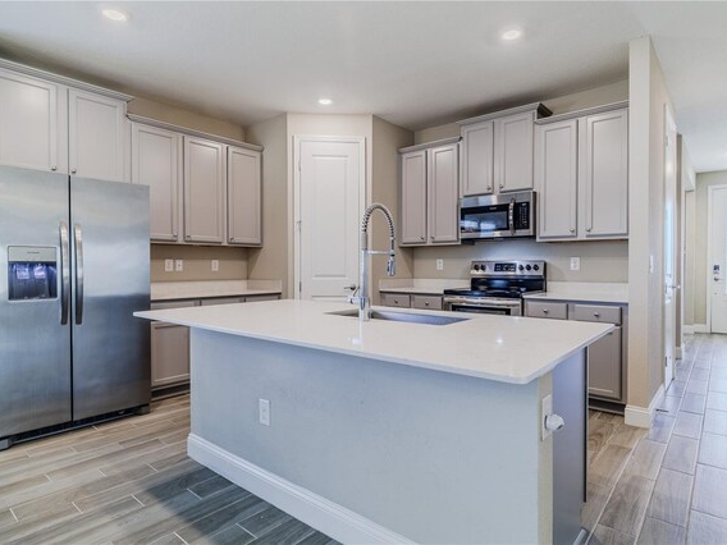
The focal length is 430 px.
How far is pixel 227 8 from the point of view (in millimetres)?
2610

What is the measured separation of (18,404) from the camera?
2773 mm

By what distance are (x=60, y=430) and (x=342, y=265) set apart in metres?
2.60

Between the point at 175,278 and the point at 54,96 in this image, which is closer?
the point at 54,96

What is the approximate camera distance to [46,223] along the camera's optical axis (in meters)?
2.87

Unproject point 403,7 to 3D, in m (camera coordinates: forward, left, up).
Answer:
(2.58, -0.24, 1.59)

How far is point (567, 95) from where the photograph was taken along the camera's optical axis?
12.8 ft

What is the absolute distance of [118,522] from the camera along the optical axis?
192 centimetres

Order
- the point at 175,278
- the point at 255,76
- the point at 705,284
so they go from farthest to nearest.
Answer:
the point at 705,284, the point at 175,278, the point at 255,76

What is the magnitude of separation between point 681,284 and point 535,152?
294 cm

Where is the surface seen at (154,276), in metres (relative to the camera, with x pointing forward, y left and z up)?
(4.14, 1.97, -0.04)

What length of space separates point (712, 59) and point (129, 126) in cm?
461

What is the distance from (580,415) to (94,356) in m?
3.08

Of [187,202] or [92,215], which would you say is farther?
[187,202]

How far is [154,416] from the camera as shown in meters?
3.30

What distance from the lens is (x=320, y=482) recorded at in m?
1.85

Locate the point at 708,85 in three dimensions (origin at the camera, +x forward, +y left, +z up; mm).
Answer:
(3602, -2936, 1595)

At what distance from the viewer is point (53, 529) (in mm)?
1880

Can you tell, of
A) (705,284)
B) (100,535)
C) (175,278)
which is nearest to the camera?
(100,535)

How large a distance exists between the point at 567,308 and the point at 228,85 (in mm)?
3384

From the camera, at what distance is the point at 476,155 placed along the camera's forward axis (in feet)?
13.7

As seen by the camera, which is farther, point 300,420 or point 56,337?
point 56,337

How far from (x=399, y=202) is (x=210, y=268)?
2172 millimetres
